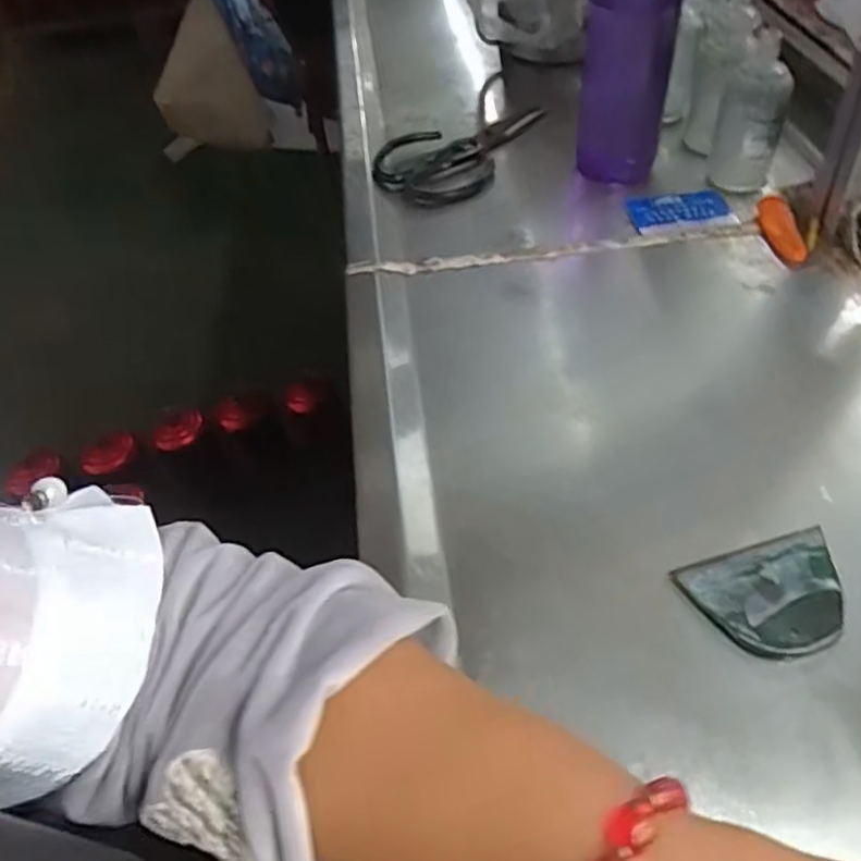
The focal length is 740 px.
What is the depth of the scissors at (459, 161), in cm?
68.8
